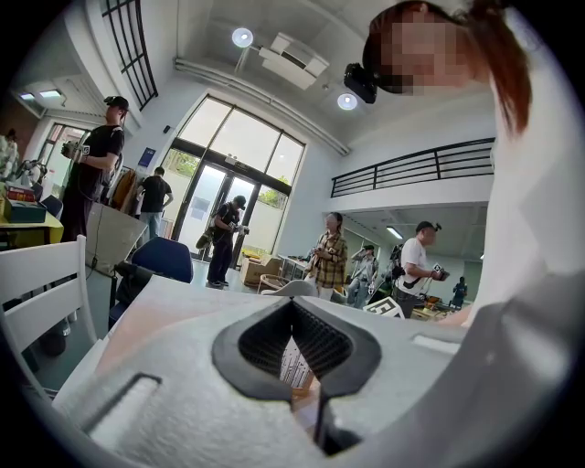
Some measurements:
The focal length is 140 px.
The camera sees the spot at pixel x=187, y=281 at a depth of 0.8 m.
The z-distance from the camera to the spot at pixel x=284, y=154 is 4.1 m.
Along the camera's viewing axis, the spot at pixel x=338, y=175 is 4.5 m out.
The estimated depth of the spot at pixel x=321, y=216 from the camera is 4.4 m.
